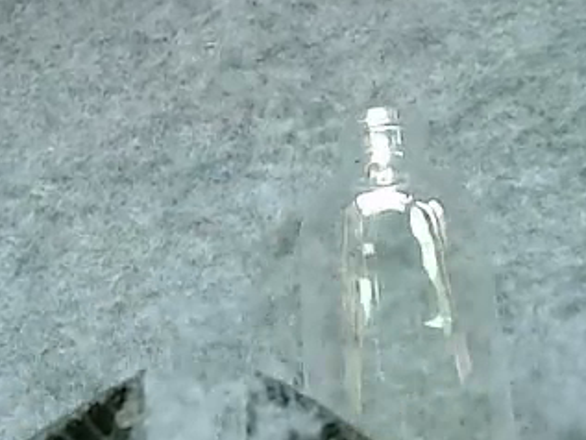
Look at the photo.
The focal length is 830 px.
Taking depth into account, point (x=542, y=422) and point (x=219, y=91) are 0.124 m apart.
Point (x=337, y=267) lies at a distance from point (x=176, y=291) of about 0.043 m.
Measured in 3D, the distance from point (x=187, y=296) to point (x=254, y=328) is 0.020 m.
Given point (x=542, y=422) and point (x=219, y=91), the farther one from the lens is point (x=219, y=91).
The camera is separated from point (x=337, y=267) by 0.215 m.
